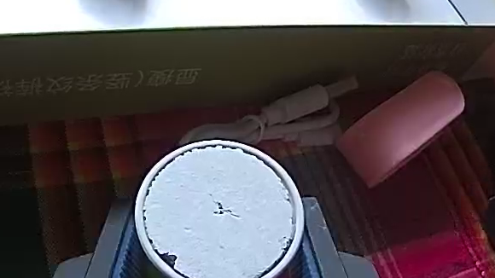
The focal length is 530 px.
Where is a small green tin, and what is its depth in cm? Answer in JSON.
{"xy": [216, 273], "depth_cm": 9.4}
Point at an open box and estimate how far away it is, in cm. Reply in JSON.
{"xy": [182, 72], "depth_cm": 13.8}
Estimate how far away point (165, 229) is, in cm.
9.9
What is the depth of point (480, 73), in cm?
20.6
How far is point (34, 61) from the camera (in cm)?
11.7
